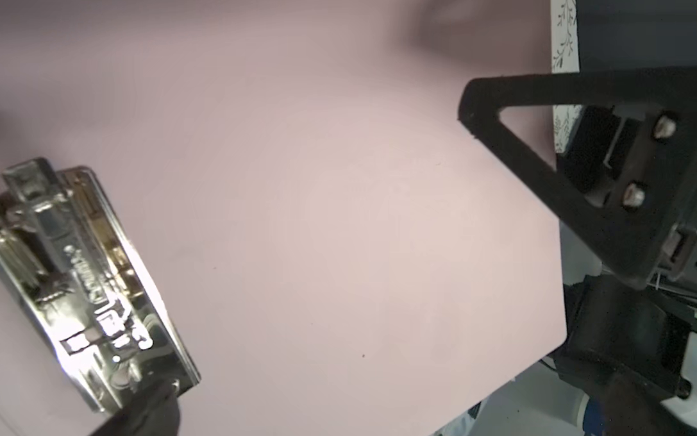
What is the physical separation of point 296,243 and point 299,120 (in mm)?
50

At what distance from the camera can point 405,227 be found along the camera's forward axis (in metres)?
0.217

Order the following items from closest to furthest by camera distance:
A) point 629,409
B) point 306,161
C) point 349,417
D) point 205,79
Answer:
point 629,409 → point 205,79 → point 306,161 → point 349,417

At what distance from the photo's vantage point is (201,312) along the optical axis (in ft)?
0.599

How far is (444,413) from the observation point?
11.73 inches

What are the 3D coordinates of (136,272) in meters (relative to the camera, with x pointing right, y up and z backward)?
(-0.071, -0.016, -0.159)

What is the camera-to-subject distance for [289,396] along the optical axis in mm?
223

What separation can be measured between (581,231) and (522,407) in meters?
0.477

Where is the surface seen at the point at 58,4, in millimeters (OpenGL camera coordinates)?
(-85, 60, -130)

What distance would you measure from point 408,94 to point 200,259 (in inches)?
4.20

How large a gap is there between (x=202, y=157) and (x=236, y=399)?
0.350ft

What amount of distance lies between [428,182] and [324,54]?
82mm

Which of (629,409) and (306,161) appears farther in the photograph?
(306,161)

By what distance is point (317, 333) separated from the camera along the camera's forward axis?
215mm

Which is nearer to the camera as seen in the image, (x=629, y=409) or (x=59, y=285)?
(x=629, y=409)

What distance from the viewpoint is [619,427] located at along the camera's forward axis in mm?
90

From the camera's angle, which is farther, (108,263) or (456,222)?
(456,222)

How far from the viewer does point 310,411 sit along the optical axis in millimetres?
232

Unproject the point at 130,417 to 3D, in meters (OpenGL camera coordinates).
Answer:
(-0.039, -0.033, -0.089)

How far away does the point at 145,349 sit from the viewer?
0.571 feet

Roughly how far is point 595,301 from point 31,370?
353mm

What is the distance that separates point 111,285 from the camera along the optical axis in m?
0.158

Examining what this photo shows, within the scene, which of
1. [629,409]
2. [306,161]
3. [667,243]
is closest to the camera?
[629,409]
